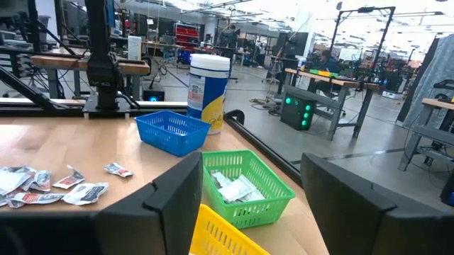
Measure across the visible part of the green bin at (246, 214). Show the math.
Actual span ≈ 16.8 cm
Edges: (203, 152), (275, 221)
Span in the image = √((275 − 203)² + (221 − 152)²) = 100 px
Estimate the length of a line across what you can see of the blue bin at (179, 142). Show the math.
Actual span ≈ 16.6 cm
Edges: (136, 120), (203, 142)
Span in the image = √((203 − 136)² + (142 − 120)²) = 71 px
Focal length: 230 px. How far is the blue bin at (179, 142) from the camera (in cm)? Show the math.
Depth = focal length × actual span ÷ span in the image = 230 × 16.6 ÷ 71 = 53.8 cm
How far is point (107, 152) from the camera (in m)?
0.498
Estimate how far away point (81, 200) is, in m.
0.346
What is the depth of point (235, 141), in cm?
66.2
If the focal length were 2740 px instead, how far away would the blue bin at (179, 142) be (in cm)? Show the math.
Depth = focal length × actual span ÷ span in the image = 2740 × 16.6 ÷ 71 = 640.6 cm
